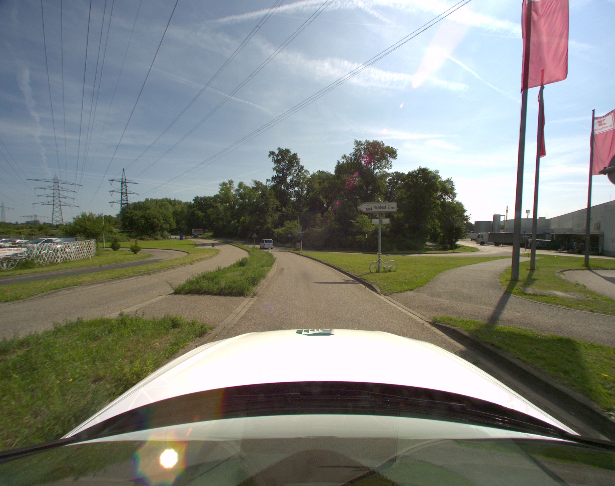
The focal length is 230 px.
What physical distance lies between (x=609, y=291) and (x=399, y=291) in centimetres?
776

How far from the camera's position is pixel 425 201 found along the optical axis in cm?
4259

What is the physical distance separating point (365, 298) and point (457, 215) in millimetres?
62886

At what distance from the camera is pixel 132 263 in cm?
2284

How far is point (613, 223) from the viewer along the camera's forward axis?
1627 inches

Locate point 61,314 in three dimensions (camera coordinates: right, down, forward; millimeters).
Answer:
(-5671, 1628, 5214)

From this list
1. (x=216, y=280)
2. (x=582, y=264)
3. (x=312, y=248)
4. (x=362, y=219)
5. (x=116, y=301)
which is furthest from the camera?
(x=312, y=248)

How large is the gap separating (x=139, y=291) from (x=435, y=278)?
37.9ft

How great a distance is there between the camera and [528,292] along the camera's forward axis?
645cm

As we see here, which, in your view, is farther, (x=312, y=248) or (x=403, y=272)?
(x=312, y=248)

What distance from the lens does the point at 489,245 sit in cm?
7030

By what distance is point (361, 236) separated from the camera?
41.5 meters

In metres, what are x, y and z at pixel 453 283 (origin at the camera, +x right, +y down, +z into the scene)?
(5.44, 1.58, 8.84)

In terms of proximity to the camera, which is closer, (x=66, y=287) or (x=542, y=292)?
(x=542, y=292)

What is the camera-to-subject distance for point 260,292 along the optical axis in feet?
25.6

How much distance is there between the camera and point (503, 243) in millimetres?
68320

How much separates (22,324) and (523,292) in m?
11.8

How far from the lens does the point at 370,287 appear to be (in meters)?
8.48

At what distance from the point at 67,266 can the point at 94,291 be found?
1473cm

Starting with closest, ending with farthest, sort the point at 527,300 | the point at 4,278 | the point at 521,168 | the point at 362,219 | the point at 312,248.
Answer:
the point at 527,300
the point at 521,168
the point at 4,278
the point at 362,219
the point at 312,248

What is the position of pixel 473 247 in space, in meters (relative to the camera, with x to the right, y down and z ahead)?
(36.94, 1.31, 52.55)

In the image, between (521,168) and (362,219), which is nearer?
(521,168)

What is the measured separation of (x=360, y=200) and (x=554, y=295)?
187 feet
